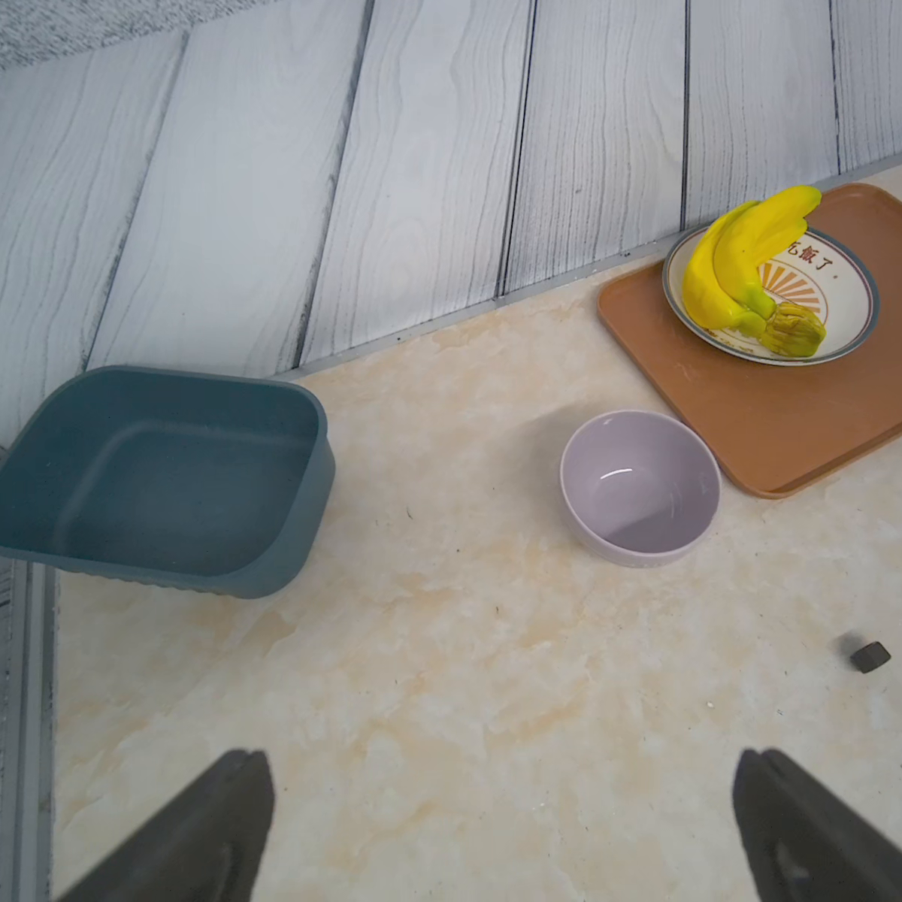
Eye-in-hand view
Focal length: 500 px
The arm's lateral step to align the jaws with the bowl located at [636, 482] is 11.8 cm right.
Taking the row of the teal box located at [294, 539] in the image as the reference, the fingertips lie below it.
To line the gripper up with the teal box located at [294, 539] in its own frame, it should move 14.0 cm left and 11.7 cm down.
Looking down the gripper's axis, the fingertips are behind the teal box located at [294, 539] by 24.9 cm.
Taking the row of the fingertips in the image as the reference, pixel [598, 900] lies below it.
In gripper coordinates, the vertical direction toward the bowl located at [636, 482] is down.
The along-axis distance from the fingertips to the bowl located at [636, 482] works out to 29.1 cm.
